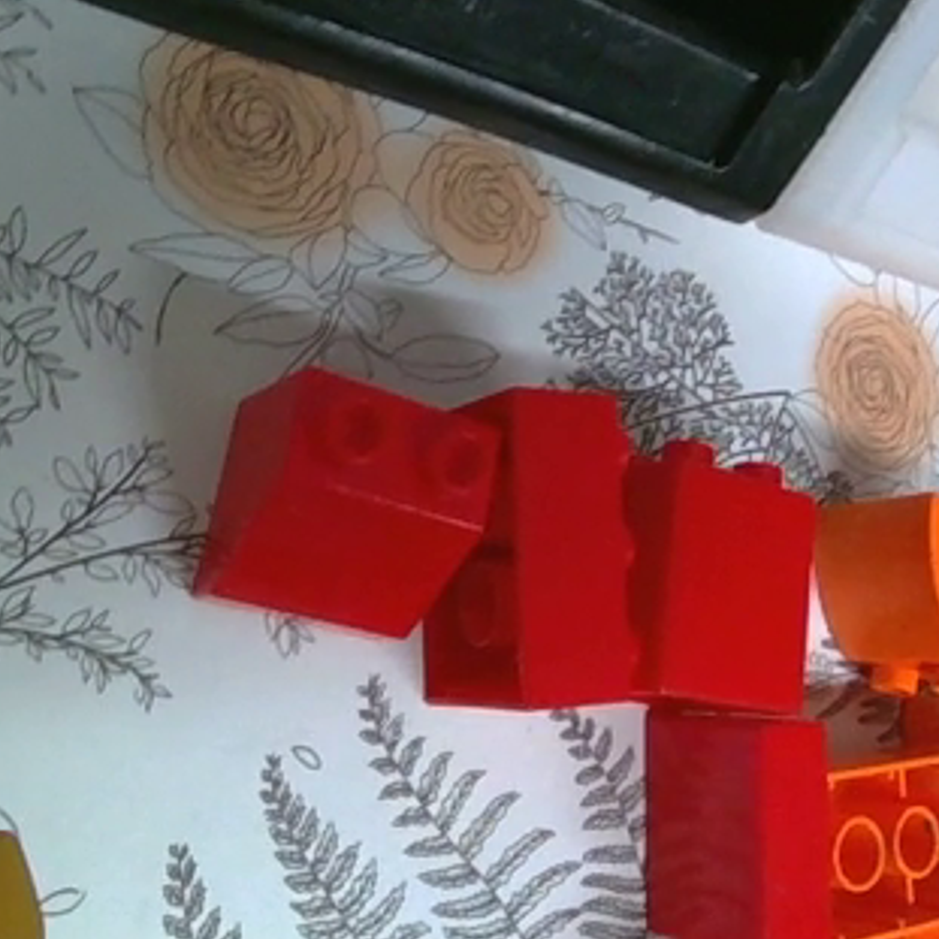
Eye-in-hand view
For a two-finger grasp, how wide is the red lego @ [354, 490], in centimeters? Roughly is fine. approximately 4 cm
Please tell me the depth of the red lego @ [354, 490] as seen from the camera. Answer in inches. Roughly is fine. approximately 6 in
